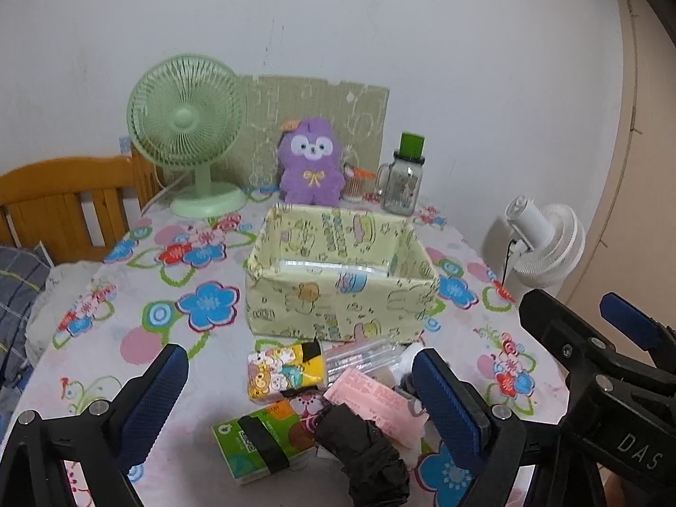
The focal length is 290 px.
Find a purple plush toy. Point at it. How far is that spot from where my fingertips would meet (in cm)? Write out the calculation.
Where the fingertips would meet: at (298, 341), depth: about 13.1 cm
Purple plush toy: at (310, 149), depth: about 58.5 cm
Forward = object depth - fingertip depth = 58.5 - 13.1 = 45.4 cm
Right of the fingertips: about 2.4 cm
Down from the fingertips: about -28.1 cm
Total distance = sqrt(forward^2 + right^2 + down^2) = sqrt(45.4^2 + 2.4^2 + (-28.1)^2) = 53.4 cm
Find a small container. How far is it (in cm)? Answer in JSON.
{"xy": [397, 183], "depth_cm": 59.7}
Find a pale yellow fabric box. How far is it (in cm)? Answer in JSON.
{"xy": [339, 303], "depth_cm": 28.5}
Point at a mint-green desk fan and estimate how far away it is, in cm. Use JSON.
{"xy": [186, 104], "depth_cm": 39.6}
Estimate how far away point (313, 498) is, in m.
0.182
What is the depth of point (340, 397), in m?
0.238
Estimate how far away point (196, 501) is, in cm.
17.0
